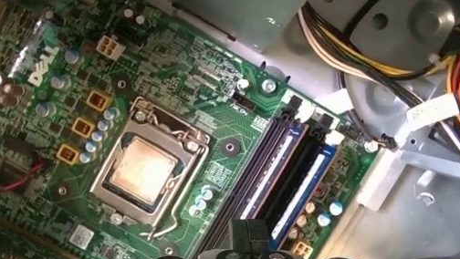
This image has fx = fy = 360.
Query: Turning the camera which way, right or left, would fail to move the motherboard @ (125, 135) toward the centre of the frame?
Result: Right.
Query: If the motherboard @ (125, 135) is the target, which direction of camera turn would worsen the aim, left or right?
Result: Right.
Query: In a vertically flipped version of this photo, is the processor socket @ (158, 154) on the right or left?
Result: Left.
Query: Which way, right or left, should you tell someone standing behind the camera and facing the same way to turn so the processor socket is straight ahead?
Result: Left.
